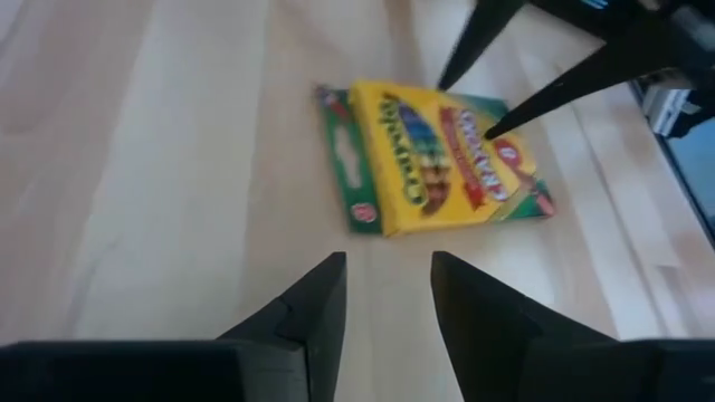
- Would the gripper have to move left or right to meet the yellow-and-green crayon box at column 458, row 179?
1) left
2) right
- 2) right
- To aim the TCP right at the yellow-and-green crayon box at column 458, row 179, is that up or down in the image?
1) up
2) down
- 1) up
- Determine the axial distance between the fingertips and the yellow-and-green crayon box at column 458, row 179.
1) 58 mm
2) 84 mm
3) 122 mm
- 1) 58 mm
